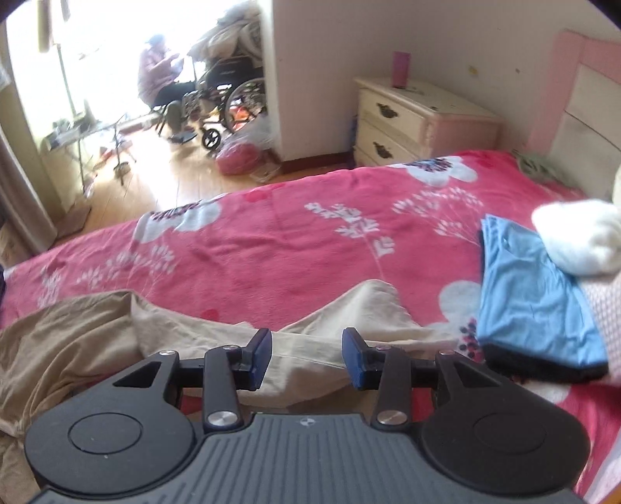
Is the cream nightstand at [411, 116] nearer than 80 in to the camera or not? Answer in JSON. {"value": true}
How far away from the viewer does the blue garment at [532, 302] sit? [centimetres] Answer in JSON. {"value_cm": 33.6}
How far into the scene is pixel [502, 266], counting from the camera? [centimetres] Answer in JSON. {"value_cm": 38.0}
